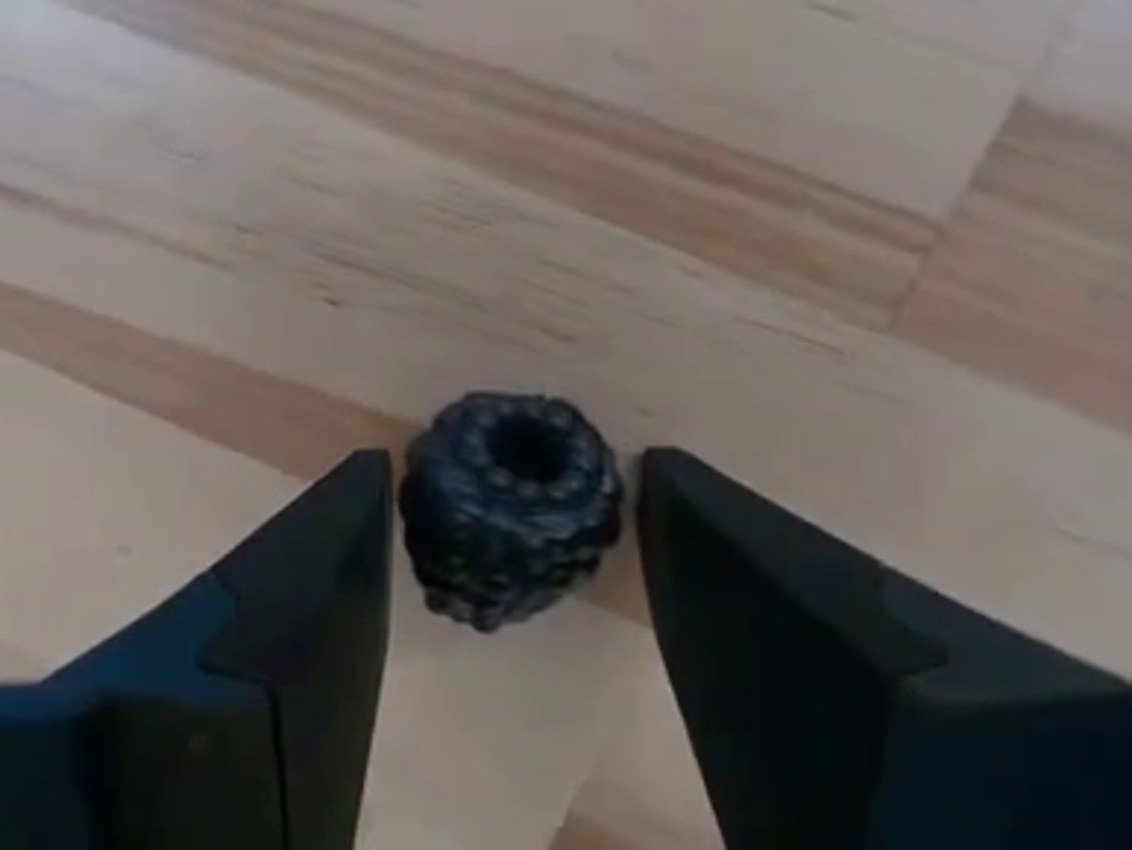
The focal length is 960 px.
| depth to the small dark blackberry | 3.6 in. |
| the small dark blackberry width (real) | 0.8 in. |
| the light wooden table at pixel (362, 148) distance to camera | 4.0 in. |
